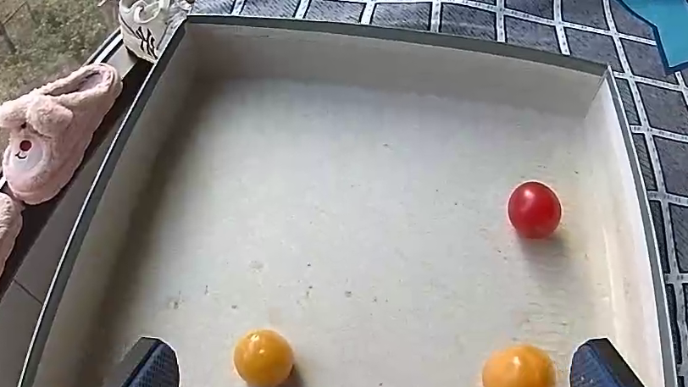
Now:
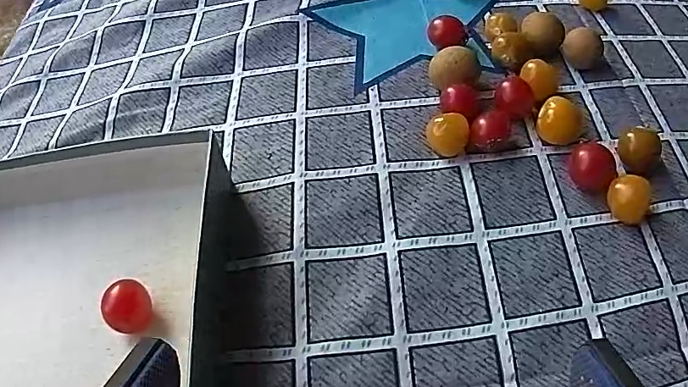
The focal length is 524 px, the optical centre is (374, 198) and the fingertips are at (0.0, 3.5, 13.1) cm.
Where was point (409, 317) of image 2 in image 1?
out of view
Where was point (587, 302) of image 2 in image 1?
out of view
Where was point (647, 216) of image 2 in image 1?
out of view
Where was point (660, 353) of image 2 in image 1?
out of view
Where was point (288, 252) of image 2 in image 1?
[654, 192]
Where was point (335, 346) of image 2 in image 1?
out of view
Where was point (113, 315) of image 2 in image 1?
[527, 218]
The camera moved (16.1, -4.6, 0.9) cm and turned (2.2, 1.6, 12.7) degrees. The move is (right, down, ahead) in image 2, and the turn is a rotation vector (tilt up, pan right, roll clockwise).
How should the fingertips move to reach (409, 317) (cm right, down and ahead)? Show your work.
In image 1: out of view, so can't triangulate
Depth by eye ≈ 20.2 cm
Right of the camera = (x − centre x) × depth / focal length = (409 − 374) × 20.2 / 524 = 1.3 cm
Down from the camera = (y − centre y) × depth / focal length = (317 − 198) × 20.2 / 524 = 4.6 cm
Offset = (right, down, depth) − fingertips = (1.3, 4.6, 20.2) − (0.0, 3.5, 13.1) = (1.3, 1.1, 7.1) cm
Would closing now pinch that exact spot? no
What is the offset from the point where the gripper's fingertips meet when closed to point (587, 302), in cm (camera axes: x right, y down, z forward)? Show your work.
In image 1: out of view, so can't triangulate
Depth by eye ≈ 20.0 cm
Right of the camera ≈ 8.8 cm
Down from the camera ≈ 4.3 cm
Offset = (right, down, depth) − fingertips = (8.8, 4.3, 20.0) − (0.0, 3.5, 13.1) = (8.8, 0.8, 6.9) cm
Would closing now pinch that exact spot? no
